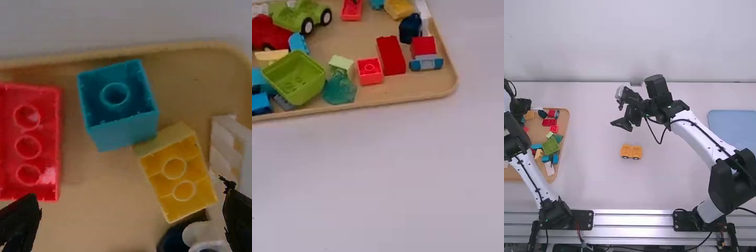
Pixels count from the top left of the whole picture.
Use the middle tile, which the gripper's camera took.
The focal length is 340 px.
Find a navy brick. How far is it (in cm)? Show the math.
Position in the image: (410, 30)
Endpoints: (410, 15), (410, 43)
Size in pixels = 43 - 15 = 28 px
Physical size ≈ 4.4 cm
Distance = focal length · physical size / size in pixels = 340 · 4.4 / 28 = 53.4 cm
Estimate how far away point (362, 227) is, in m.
0.362
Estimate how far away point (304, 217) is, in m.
0.369
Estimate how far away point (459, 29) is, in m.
0.564
